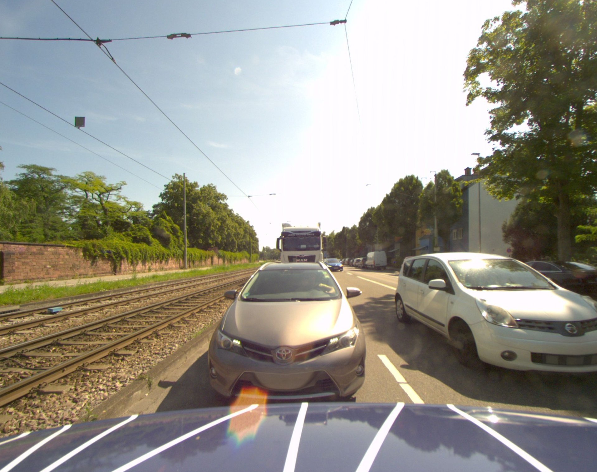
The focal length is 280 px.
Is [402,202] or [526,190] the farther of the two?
[402,202]

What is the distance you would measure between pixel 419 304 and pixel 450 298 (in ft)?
2.18

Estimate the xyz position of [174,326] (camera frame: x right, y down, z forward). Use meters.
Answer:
(-3.03, 2.23, 6.83)

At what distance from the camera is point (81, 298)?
35.9 ft

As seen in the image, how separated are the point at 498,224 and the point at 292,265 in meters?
26.3

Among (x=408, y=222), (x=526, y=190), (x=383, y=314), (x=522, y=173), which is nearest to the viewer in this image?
(x=383, y=314)

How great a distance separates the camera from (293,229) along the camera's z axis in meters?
17.3

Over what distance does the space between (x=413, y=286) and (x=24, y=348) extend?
7.57 meters

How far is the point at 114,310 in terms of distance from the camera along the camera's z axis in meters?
9.17

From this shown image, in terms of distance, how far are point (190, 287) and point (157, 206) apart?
69909 millimetres

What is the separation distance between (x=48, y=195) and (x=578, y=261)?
7597 cm

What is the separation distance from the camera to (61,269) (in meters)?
17.0

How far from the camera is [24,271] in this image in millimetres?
14799

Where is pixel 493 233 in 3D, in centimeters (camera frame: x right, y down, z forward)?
(2127, -19, 3052)

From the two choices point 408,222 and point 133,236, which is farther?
point 408,222

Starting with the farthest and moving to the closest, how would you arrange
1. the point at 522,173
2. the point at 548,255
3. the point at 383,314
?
the point at 548,255 → the point at 522,173 → the point at 383,314

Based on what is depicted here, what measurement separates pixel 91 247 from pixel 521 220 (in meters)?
29.6

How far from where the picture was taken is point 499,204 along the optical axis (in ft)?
101

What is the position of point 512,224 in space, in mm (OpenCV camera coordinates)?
(15338, -764, 20046)

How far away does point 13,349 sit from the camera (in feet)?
17.6

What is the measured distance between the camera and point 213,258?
4795 cm

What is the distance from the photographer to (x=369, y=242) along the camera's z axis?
63393mm

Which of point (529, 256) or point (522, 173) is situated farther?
point (529, 256)
